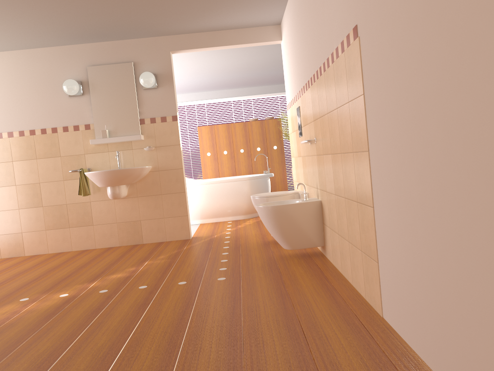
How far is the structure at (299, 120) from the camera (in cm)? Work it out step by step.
Endpoints: (298, 106), (300, 136)
True size ≈ 28.5 cm
Size in pixels = √((300 - 298)² + (136 - 106)²) = 30 px
Focal length ≈ 430 px
Distance = focal length · true size / size in pixels = 430 · 28.5 / 30 = 408.5 cm
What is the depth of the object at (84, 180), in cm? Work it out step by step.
Endpoints: (82, 168), (81, 195)
True size ≈ 29.2 cm
Size in pixels = √((82 - 81)² + (195 - 168)²) = 27 px
Distance = focal length · true size / size in pixels = 430 · 29.2 / 27 = 465.0 cm
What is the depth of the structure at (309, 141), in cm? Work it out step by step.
Endpoints: (300, 143), (316, 140)
True size ≈ 12.9 cm
Size in pixels = √((316 - 300)² + (143 - 140)²) = 16 px
Distance = focal length · true size / size in pixels = 430 · 12.9 / 16 = 346.7 cm
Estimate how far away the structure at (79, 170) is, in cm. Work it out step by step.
Endpoints: (69, 171), (90, 170)
True size ≈ 23.4 cm
Size in pixels = √((90 - 69)² + (171 - 170)²) = 21 px
Distance = focal length · true size / size in pixels = 430 · 23.4 / 21 = 479.1 cm
